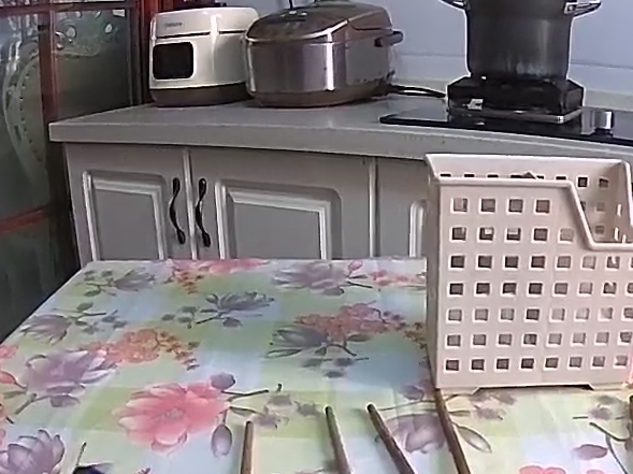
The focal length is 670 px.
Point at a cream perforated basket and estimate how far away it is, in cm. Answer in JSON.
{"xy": [532, 279], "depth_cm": 41.4}
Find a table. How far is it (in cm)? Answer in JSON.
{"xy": [54, 333], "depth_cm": 52.2}
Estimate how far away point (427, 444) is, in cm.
39.2
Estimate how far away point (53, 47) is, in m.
1.42
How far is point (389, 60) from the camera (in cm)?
138.8
